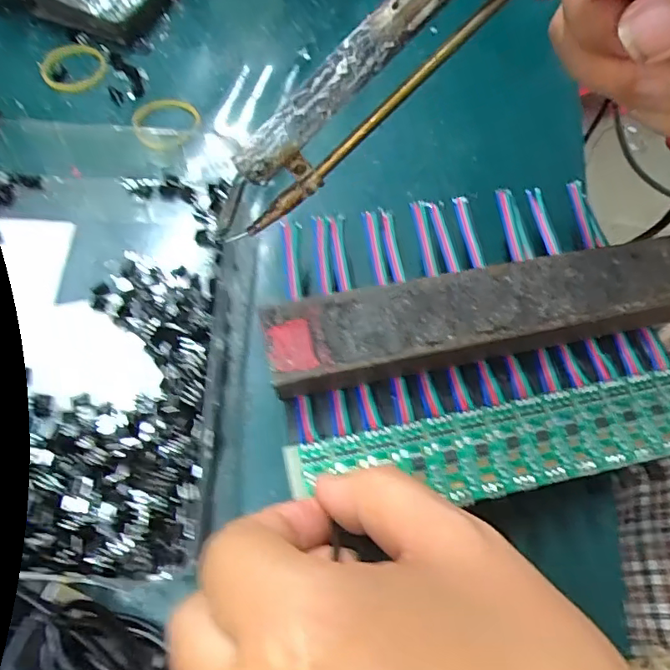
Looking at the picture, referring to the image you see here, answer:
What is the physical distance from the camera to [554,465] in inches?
7.85

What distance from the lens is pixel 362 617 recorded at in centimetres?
11.0

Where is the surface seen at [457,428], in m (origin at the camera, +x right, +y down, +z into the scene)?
(0.046, 0.035, 0.206)

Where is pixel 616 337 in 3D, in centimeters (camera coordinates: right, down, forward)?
(11.5, 0.1, 22.6)

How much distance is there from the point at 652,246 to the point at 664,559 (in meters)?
0.140

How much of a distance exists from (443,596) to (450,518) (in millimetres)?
28

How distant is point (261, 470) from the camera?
214 mm

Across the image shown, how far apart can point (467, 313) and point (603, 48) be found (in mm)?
98

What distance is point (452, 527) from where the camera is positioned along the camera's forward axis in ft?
0.458

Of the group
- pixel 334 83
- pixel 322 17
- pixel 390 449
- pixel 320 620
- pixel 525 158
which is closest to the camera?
pixel 320 620

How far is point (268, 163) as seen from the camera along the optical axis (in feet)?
0.549

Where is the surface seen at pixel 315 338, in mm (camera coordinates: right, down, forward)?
(-7, 1, 197)

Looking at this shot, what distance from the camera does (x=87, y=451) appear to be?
0.204 m

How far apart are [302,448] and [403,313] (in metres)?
0.061

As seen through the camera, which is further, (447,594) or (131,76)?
(131,76)

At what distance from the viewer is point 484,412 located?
209 mm

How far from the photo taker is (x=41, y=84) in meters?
0.295

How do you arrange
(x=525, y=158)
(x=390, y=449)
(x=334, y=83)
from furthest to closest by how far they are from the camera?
(x=525, y=158) > (x=390, y=449) > (x=334, y=83)

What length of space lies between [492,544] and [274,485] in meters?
0.097

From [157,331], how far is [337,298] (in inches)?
3.06

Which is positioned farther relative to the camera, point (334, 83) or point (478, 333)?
point (478, 333)

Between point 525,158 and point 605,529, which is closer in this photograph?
point 605,529

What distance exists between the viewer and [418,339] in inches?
7.85
